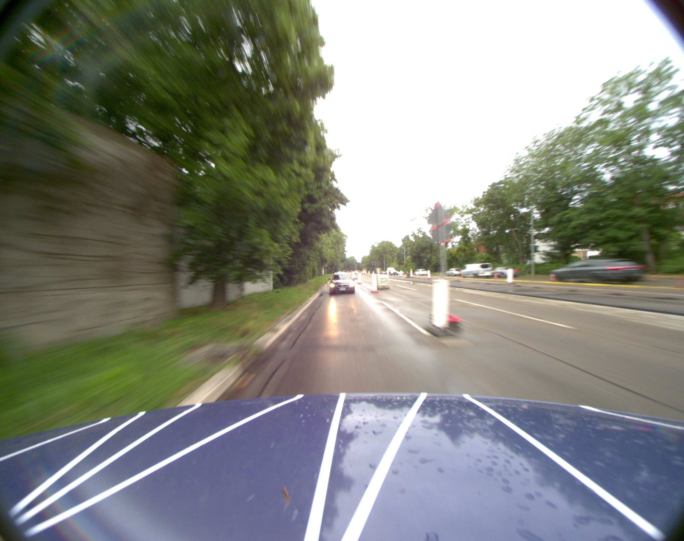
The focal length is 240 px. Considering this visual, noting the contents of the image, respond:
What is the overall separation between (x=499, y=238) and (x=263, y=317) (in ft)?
139

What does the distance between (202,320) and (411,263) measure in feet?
252

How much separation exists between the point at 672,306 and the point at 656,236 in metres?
20.9

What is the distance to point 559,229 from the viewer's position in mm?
26259

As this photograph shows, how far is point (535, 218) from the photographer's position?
107ft

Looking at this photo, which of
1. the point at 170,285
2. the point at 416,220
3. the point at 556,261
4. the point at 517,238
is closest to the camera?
the point at 170,285

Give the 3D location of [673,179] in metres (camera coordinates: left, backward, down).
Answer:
(-25.08, -18.24, -7.11)

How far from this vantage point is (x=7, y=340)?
138 inches

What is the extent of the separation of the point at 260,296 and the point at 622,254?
108 feet

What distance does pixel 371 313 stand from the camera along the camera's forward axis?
31.3 ft

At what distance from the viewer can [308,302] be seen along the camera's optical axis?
39.9 ft

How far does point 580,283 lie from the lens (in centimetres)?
1952

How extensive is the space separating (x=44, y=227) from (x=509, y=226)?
42739 millimetres

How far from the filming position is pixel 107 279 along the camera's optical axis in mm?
4530

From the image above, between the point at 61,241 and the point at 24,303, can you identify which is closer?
the point at 24,303

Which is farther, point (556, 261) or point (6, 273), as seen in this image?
point (556, 261)

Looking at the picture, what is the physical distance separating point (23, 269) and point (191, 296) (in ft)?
23.8

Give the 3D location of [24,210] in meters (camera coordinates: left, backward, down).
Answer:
(4.87, -3.67, -0.96)

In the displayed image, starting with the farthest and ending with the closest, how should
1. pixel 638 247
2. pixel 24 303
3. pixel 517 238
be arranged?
pixel 517 238, pixel 638 247, pixel 24 303

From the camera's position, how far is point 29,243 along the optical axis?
12.1 feet

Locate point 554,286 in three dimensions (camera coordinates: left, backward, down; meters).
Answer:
(-15.46, -17.60, 0.98)

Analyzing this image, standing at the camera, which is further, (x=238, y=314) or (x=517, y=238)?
(x=517, y=238)

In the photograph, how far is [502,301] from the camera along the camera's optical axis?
11.3 m
